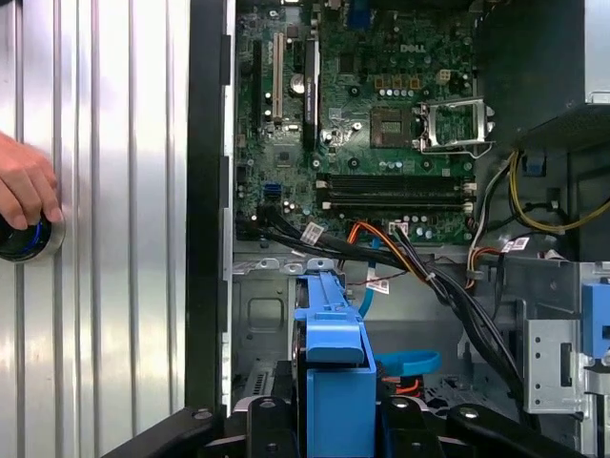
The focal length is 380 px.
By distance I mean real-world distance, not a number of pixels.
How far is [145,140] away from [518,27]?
14.77 inches

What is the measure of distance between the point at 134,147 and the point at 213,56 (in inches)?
8.59

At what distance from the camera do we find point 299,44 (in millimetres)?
385

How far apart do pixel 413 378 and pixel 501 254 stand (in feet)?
0.474

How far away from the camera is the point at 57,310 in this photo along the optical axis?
39.9 centimetres

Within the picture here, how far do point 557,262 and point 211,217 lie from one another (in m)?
0.236

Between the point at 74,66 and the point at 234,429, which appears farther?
the point at 74,66

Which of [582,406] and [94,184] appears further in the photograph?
[94,184]

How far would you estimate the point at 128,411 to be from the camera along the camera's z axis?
1.315 feet

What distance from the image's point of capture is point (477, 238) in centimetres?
38.2

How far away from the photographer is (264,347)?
0.399 m

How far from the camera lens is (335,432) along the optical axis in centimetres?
11.0

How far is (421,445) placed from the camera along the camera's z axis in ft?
0.290

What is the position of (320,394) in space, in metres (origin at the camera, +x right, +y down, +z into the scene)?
(0.005, 0.048, 0.111)

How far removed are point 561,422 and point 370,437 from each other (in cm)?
23.0

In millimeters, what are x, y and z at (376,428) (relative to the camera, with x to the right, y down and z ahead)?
(22, 58, 111)

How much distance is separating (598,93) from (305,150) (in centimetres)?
24.0

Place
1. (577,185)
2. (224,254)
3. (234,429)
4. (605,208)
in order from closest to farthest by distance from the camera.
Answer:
(234,429)
(224,254)
(605,208)
(577,185)

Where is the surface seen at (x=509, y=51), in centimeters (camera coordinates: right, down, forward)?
(18.8, -16.6, 34.1)

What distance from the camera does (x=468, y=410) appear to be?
0.110m

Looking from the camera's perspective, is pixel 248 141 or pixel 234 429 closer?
pixel 234 429

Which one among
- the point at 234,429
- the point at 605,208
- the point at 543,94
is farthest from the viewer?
the point at 605,208

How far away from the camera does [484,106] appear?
0.369 m
